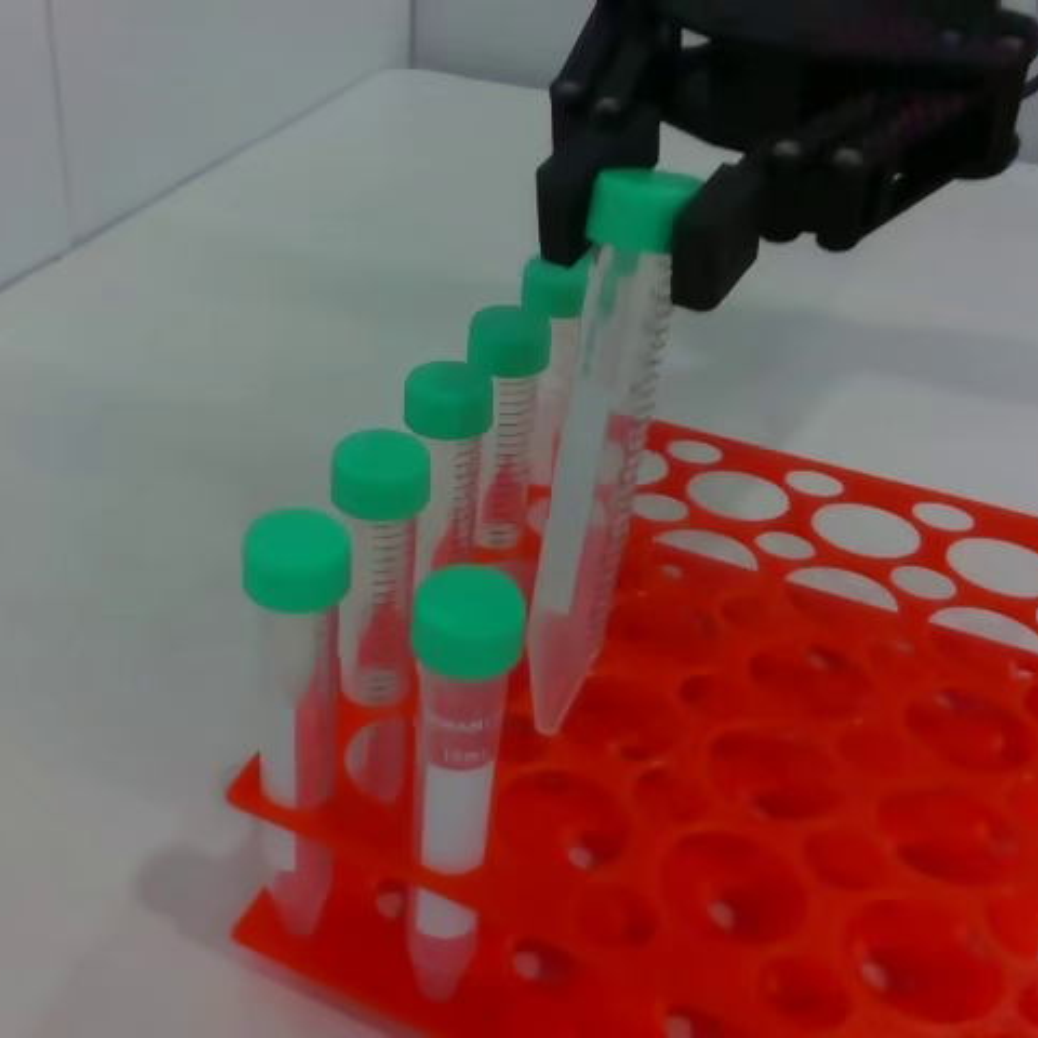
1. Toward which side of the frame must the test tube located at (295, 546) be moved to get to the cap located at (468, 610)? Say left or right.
right
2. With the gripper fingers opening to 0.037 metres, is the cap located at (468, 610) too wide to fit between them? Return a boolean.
false
